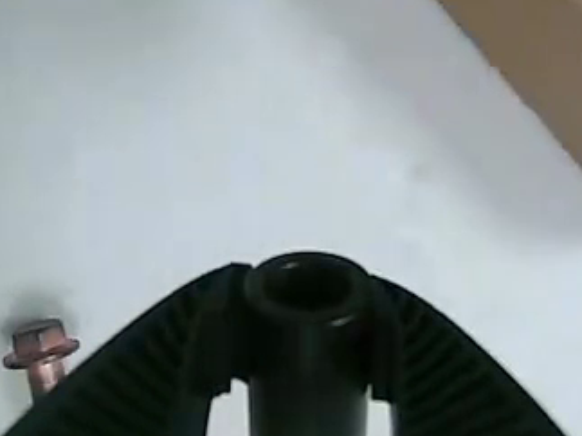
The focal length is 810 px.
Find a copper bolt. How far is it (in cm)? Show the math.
Pixel: (42, 345)
Opposite edges: (23, 369), (64, 331)
Apparent size = √((64 - 23)² + (369 - 331)²) = 56 px
Physical size ≈ 1.4 cm
Depth = focal length · physical size / apparent size = 810 · 1.4 / 56 = 20.2 cm
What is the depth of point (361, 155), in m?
0.245
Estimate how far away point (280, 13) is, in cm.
24.3
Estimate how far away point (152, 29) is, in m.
0.235
